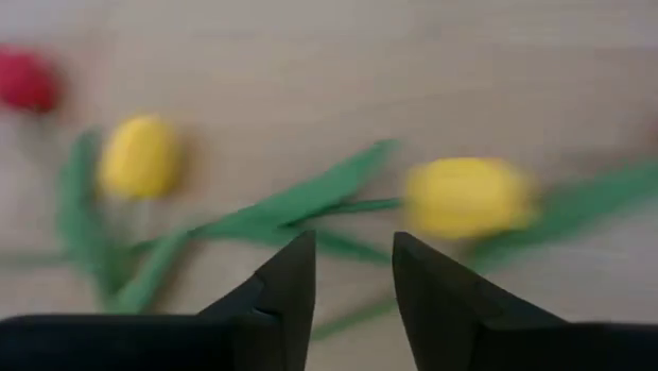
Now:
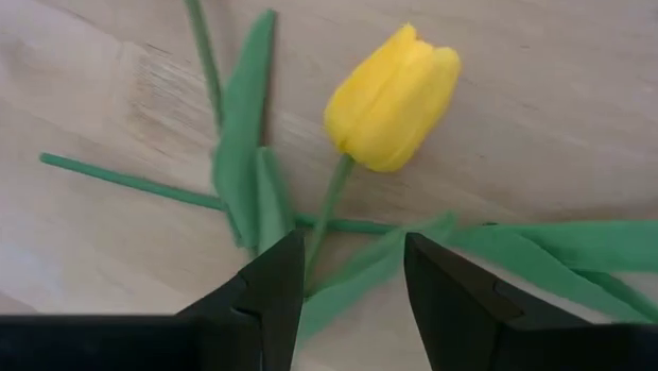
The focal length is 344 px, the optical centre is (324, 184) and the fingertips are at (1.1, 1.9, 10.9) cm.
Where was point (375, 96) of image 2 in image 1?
[127, 156]
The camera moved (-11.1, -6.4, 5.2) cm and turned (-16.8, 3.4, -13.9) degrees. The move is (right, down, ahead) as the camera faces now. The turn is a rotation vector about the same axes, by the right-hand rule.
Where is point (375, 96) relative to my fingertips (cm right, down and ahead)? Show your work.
In image 1: (127, 156)
Lens distortion: small
Corrected for the turn = (127, 156) rotated by (16.8, -3.4, 13.9) degrees = (106, -11)
Shift in x = 106 − 375 = -269 px
Pixels from centre = 106 − 324 = -218 px
Depth = (focal length × move right − pixels from centre × move ahead) ÷ shift = (344 × (-11.1) − (-218) × 5.2) ÷ (-269) = (-3818.4 − (-1133.6)) ÷ (-269) = -2684.8 ÷ (-269) = 10.0 cm
Right of the camera = (x − centre x) × depth ÷ focal length = (375 − 324) × 10.0 ÷ 344 = 1.5 cm
Down from the camera = (y − centre y) × depth ÷ focal length = (96 − 184) × 10.0 ÷ 344 = -2.6 cm
Offset = (right, down, depth) − fingertips = (1.5, -2.6, 10.0) − (1.1, 1.9, 10.9) = (0.4, -4.5, -0.9) cm
Between the fingers? no
